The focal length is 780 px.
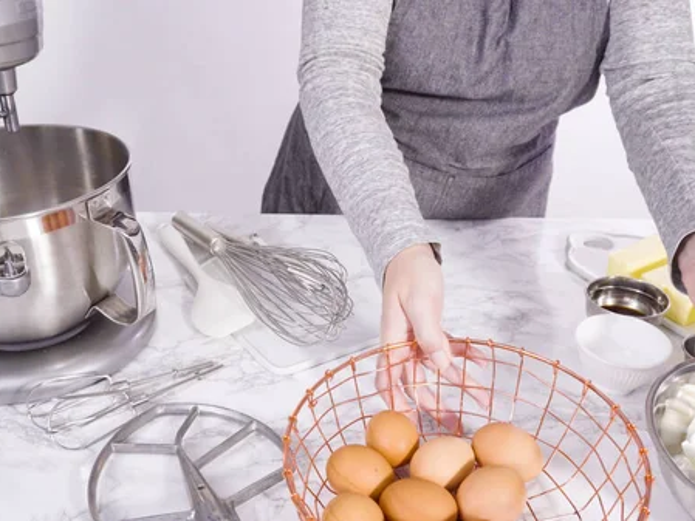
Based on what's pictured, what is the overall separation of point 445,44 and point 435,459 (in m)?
0.56

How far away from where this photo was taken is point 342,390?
0.74 m

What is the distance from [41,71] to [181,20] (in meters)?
0.37

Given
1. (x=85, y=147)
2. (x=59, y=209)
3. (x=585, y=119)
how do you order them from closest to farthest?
1. (x=59, y=209)
2. (x=85, y=147)
3. (x=585, y=119)

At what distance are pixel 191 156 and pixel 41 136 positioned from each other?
1.24m

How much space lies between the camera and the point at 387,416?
613mm

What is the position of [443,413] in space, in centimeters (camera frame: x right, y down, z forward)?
(8, 13, 69)

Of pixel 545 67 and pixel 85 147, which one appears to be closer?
pixel 85 147

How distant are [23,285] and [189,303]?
0.75ft

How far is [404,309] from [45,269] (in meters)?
0.32

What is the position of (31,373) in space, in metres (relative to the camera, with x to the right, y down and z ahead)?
(-0.29, 0.10, 0.71)

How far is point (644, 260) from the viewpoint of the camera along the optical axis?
86 centimetres

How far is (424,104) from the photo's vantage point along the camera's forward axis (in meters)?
1.02

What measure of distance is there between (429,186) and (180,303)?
15.7 inches

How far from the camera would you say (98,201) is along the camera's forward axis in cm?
69

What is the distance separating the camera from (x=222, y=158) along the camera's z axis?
6.73 feet

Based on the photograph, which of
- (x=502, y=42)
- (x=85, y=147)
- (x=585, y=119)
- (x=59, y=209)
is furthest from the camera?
(x=585, y=119)

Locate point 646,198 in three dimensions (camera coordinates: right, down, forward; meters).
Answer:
(0.31, -0.06, 0.82)

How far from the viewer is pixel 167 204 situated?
6.89 feet

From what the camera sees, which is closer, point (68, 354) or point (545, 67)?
point (68, 354)

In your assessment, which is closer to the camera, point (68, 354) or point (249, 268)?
point (68, 354)

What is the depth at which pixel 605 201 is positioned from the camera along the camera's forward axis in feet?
7.35

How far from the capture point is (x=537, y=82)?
991mm
